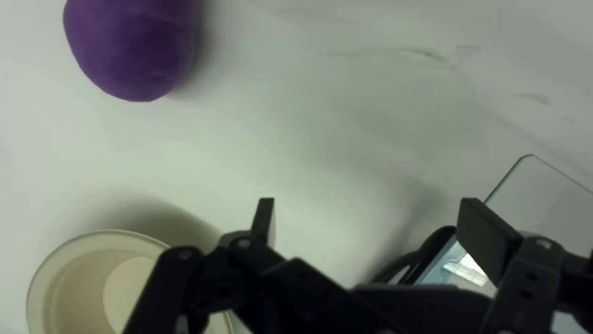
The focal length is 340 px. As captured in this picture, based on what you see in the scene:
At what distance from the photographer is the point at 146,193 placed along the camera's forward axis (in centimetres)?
26.0

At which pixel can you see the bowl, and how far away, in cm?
(76, 287), 26.4 cm

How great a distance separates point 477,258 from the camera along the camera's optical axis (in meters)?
0.14

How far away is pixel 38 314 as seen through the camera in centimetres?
25.4

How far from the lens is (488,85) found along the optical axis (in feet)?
0.69

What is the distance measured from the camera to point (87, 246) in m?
0.23

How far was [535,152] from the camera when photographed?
0.21 metres

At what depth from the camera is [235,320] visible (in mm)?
270

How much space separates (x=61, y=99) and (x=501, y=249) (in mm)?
296

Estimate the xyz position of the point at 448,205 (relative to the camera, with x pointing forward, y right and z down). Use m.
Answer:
(0.228, 0.101, 0.025)

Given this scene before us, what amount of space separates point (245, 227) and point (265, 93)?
0.10 meters

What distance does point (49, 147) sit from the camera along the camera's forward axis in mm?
266

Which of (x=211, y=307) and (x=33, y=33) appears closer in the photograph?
(x=211, y=307)

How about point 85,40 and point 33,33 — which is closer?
point 85,40

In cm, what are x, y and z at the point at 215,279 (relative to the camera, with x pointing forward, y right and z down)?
(11.2, -2.7, 3.7)

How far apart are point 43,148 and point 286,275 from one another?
266 mm

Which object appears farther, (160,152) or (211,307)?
(160,152)

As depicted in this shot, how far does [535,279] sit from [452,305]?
0.076 ft
